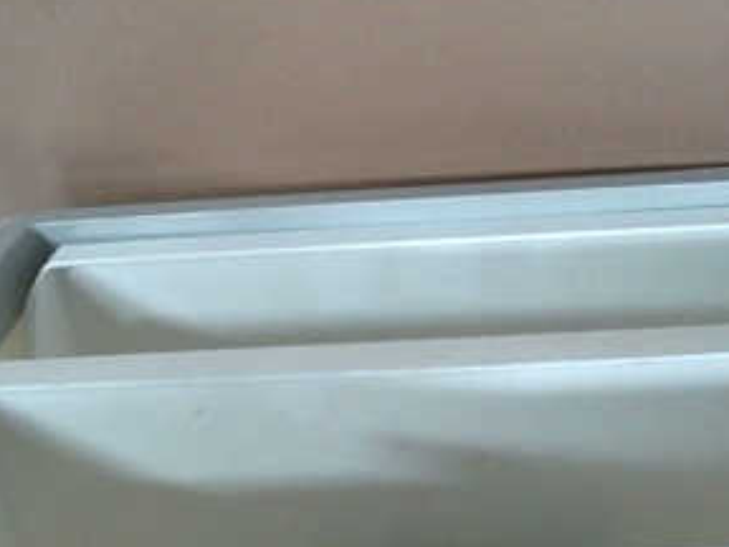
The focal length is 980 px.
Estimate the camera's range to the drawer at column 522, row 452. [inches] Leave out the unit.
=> 9
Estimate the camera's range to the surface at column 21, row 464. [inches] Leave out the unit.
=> 9
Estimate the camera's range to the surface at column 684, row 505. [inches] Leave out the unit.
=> 10
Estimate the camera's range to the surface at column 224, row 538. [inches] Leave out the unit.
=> 10
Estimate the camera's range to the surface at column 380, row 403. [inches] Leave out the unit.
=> 9
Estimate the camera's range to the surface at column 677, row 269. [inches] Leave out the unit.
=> 11
